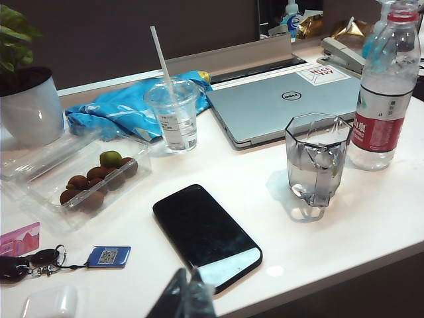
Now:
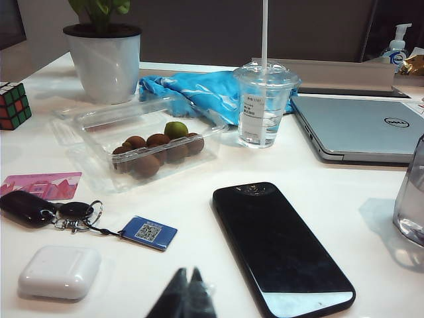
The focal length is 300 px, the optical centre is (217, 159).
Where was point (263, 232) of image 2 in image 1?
[195, 228]
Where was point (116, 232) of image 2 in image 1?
[83, 264]
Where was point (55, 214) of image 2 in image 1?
[29, 266]
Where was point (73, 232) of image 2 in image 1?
[48, 275]
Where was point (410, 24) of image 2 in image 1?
out of view
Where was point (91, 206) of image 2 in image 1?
[56, 250]
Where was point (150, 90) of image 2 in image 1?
[77, 122]
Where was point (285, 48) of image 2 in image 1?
[191, 43]
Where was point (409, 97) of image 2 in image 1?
[306, 61]
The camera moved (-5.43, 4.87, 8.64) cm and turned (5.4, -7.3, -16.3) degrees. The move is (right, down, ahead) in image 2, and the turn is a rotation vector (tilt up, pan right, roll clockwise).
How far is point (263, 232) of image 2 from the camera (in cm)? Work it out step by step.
In image 1: (195, 228)
Lens distortion: small
Corrected for the turn = (195, 228) rotated by (-5.4, 7.3, 16.3) degrees = (210, 254)
Shift in x = 210 - 263 = -53 px
Pixels from centre = 210 - 217 = -7 px
Depth = (focal length * move right - pixels from centre * move ahead) / shift = (300 * (-5.43) - (-7) * 8.64) / (-53) = (-1629 - (-60.48)) / (-53) = -1568.52 / (-53) = 29.6 cm
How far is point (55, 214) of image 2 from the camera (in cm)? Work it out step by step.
In image 1: (29, 266)
Lens distortion: small
Corrected for the turn = (29, 266) rotated by (-5.4, 7.3, 16.3) degrees = (49, 239)
Shift in y = 239 - 214 = 25 px
Pixels from centre = 239 - 159 = 80 px
Depth = (focal length * move down - pixels from centre * move ahead) / shift = (300 * 4.87 - 80 * 8.64) / 25 = (1461 - 691.2) / 25 = 769.8 / 25 = 30.8 cm
